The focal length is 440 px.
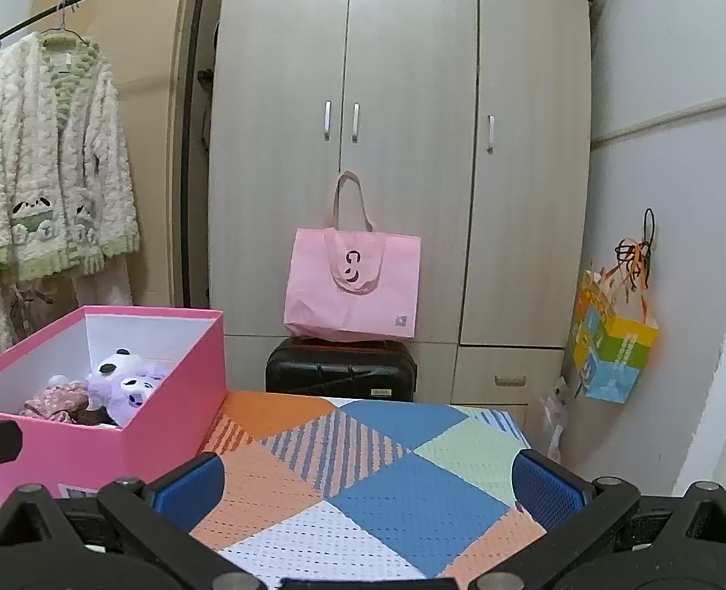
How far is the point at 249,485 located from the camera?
1.201ft

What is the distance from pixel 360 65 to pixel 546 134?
532mm

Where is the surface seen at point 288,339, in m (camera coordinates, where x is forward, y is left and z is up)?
(1.166, 0.197, -0.115)

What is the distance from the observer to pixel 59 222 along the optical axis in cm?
91.1

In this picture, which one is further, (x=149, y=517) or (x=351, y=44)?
(x=351, y=44)

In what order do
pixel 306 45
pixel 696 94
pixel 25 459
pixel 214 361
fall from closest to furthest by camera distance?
pixel 25 459 < pixel 214 361 < pixel 696 94 < pixel 306 45

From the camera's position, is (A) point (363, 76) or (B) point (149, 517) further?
(A) point (363, 76)

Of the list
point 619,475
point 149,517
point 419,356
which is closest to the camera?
point 149,517

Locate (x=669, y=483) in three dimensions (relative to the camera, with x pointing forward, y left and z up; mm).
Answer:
(648, -588, -338)

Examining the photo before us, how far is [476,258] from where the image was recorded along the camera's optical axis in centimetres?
118.6

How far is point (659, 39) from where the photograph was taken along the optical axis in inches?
29.33

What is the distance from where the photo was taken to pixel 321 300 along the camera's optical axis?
106.6 cm

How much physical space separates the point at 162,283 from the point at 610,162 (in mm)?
1360

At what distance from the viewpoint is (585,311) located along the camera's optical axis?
37.37 inches

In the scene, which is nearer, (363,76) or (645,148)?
(645,148)

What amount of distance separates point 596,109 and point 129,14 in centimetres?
148.3

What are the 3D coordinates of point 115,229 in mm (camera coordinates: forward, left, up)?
(1097, 679, 201)

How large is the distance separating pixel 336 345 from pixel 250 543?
2.637 ft

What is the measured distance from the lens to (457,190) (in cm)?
114.6

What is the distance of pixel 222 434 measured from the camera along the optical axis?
1.468 feet

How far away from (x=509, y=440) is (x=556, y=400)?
850mm

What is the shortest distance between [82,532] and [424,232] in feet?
3.746

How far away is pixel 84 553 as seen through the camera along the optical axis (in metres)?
0.048
